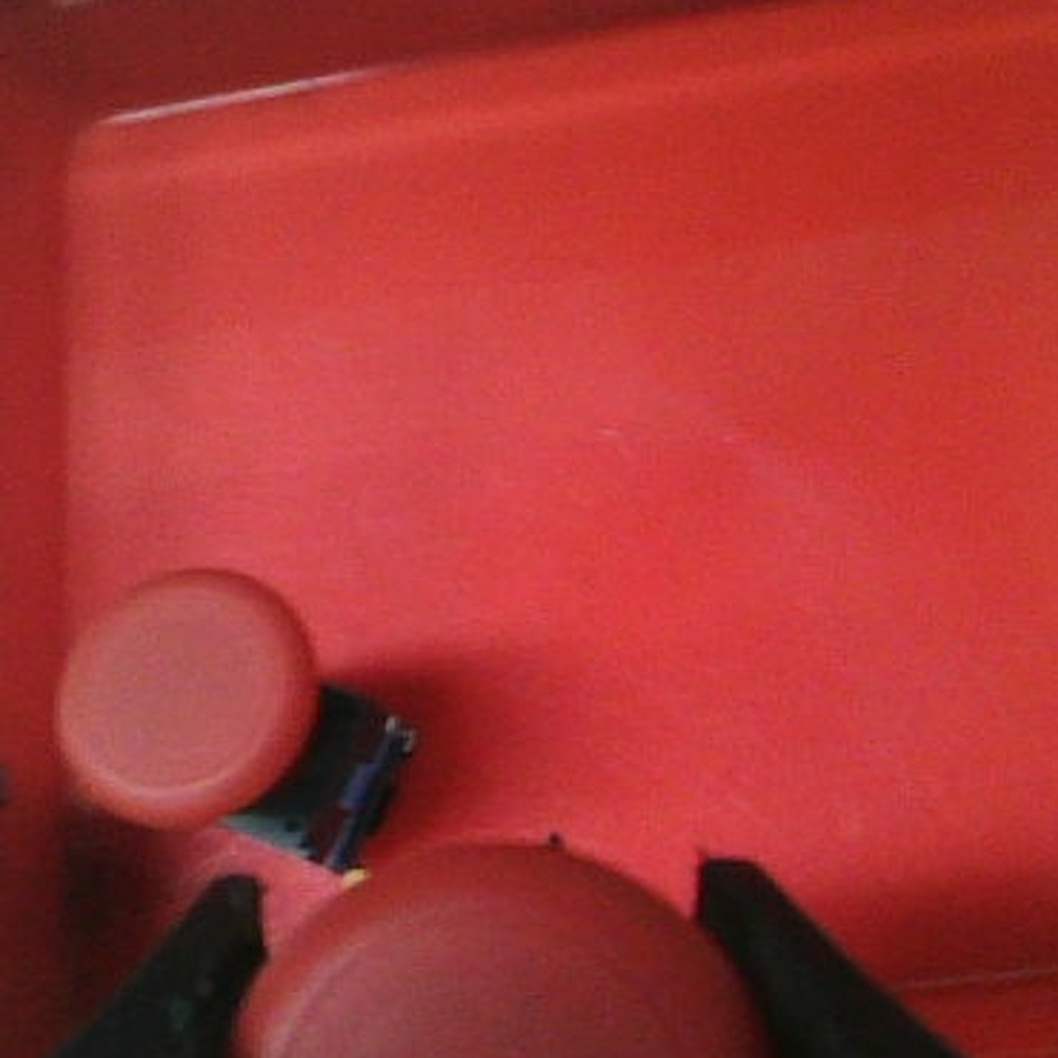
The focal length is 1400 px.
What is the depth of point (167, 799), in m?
0.199
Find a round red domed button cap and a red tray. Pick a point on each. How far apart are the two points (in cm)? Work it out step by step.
Round red domed button cap: pixel (184, 710), depth: about 20.2 cm
Red tray: pixel (819, 424), depth: about 28.1 cm
Difference in the image plane: about 12.1 cm
Depth difference = 28.1 - 20.2 = 7.9 cm
Straight-line distance = sqrt(difference in the image plane^2 + depth difference^2) = sqrt(12.1^2 + 7.9^2) = 14.5 cm
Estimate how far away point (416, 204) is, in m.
0.309
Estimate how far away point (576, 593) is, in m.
0.277
